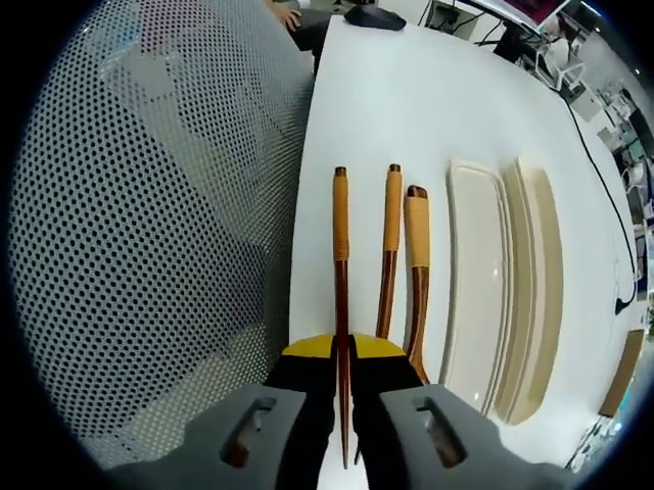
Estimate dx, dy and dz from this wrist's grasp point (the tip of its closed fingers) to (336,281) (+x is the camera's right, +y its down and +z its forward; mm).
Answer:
(-12, -30, 3)

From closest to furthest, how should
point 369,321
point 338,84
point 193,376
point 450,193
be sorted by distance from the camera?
1. point 193,376
2. point 369,321
3. point 450,193
4. point 338,84

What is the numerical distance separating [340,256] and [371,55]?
241mm

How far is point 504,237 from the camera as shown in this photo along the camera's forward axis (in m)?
0.14

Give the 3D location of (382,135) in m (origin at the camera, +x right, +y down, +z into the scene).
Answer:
(0.035, -0.083, 0.157)

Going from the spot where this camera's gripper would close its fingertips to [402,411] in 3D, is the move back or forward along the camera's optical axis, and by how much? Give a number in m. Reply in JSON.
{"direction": "back", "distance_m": 0.077}

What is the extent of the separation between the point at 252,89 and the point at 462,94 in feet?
0.73

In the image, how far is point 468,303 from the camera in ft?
0.42

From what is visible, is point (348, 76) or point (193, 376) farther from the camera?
point (348, 76)

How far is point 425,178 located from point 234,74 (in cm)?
15.3

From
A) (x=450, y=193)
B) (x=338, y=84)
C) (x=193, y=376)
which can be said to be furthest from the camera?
(x=338, y=84)

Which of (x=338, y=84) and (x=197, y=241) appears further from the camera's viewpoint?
(x=338, y=84)

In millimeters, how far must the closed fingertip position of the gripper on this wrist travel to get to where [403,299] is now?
34

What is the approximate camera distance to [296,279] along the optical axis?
0.13 m

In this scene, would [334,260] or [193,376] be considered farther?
[334,260]

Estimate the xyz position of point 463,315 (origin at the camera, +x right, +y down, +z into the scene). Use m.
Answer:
(0.087, 0.054, 0.126)

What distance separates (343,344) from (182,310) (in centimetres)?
8.9

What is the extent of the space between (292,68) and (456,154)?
0.542 ft

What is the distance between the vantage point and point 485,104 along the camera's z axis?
17.7cm

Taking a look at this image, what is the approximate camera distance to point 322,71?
0.18 m

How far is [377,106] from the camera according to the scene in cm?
16.5

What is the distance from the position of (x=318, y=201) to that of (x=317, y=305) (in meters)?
0.07

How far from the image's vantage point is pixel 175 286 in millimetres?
78

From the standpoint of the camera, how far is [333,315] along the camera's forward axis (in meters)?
0.13

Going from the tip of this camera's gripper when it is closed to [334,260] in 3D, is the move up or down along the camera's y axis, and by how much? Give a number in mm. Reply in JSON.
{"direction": "up", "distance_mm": 42}

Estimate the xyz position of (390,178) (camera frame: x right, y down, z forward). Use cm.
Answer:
(3.7, -4.3, 14.4)

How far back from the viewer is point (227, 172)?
0.350 ft
